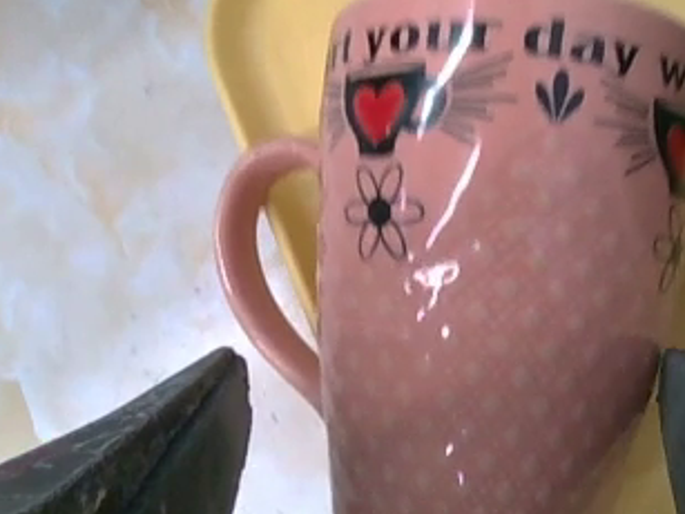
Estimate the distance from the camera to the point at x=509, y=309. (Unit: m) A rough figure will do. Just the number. 0.13
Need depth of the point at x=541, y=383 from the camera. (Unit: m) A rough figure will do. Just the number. 0.13
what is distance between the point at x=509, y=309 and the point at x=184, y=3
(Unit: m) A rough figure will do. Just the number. 0.15
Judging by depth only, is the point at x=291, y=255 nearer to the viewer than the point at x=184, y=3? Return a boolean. true
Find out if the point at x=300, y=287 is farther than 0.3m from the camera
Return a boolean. false
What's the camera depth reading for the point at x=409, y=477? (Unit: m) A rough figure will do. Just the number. 0.13
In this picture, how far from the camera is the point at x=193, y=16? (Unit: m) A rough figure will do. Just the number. 0.24
